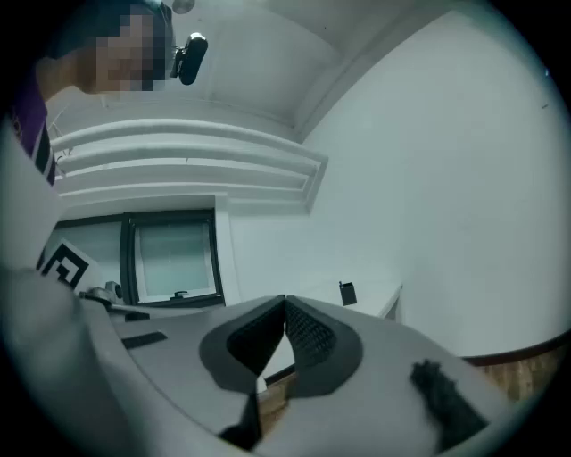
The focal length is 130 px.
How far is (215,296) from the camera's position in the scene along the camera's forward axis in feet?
3.539

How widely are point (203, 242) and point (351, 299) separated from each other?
135.8 cm

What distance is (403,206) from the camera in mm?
762

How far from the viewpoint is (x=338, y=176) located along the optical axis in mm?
1226

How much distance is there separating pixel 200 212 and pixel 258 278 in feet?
2.853

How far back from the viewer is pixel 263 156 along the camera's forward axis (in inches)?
43.81

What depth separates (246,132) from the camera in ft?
2.785

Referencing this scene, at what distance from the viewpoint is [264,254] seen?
120.3 centimetres

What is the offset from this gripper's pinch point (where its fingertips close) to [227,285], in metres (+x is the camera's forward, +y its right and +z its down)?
(0.834, -0.437, 0.382)

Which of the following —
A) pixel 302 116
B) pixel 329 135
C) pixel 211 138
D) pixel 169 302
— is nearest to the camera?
pixel 169 302

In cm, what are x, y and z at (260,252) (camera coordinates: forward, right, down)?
(119.4, -22.5, 21.5)

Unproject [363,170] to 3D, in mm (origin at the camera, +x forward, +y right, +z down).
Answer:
(999, 660, -497)

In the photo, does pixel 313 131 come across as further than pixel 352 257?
Yes

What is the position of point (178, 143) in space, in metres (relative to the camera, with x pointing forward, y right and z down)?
(0.754, -0.807, -0.644)

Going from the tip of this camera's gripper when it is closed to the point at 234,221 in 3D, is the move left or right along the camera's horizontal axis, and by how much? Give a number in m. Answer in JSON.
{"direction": "left", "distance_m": 0.457}

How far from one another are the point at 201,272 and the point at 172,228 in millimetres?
526

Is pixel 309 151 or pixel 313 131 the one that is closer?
pixel 309 151

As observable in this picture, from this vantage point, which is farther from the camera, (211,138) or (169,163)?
(211,138)

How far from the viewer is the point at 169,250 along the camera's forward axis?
3.401 ft

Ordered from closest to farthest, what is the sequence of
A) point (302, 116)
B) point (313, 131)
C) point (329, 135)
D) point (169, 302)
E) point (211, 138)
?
point (169, 302)
point (211, 138)
point (329, 135)
point (313, 131)
point (302, 116)

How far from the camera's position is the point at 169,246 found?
3.423 ft

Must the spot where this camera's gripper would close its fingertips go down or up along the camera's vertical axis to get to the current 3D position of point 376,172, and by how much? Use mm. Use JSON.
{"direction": "up", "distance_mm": 498}

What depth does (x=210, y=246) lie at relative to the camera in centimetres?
120.0

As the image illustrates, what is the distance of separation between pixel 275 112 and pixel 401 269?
2.643m

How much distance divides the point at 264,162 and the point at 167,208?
104.1 cm

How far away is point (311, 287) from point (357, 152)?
1382mm

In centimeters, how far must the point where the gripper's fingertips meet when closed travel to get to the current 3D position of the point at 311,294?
119.5
